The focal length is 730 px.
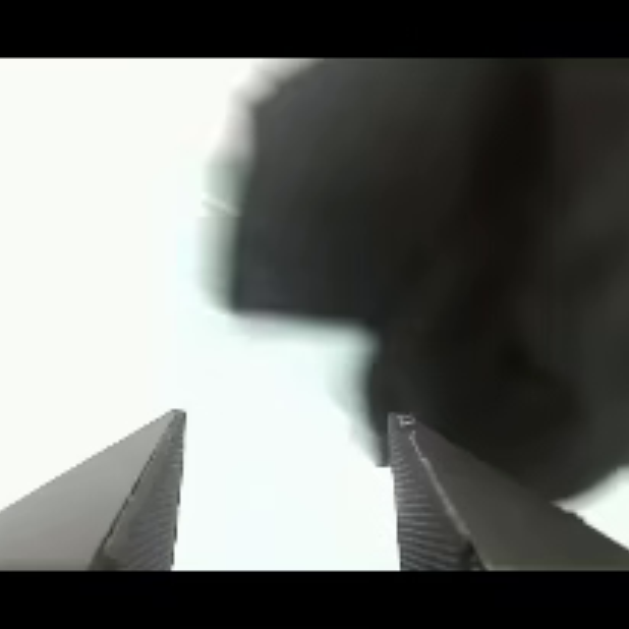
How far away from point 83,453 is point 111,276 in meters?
0.070

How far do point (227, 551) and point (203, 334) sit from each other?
99 millimetres

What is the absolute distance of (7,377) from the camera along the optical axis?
0.264m

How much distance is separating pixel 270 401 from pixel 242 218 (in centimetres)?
7.9

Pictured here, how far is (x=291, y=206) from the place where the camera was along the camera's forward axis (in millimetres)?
291

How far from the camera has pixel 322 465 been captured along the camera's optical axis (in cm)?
32.8

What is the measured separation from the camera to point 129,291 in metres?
0.275

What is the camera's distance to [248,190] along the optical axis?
0.928ft

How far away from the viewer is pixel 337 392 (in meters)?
0.322

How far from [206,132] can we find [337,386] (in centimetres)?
12.1

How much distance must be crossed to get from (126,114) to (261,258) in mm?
74

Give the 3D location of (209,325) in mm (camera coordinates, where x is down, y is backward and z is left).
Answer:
(4, -291, 42)

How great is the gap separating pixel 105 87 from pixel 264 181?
0.220 ft

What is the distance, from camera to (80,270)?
0.266 metres

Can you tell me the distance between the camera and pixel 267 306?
0.979ft

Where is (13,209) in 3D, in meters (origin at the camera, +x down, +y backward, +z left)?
(-0.036, -0.251, 0.104)

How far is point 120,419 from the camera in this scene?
0.285 m

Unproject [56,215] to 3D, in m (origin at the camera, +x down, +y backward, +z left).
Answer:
(-0.035, -0.258, 0.091)
